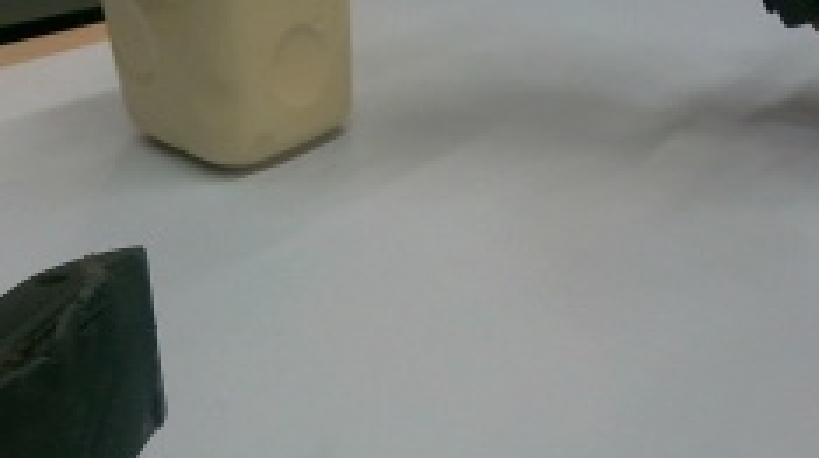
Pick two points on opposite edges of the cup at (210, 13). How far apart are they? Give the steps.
Real size ≈ 9.8 cm
Opposite edges: (105, 18), (346, 8)
Apparent size = √((346 − 105)² + (18 − 8)²) = 241 px
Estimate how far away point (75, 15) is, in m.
1.730
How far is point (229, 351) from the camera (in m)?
0.230
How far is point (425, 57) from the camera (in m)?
0.459
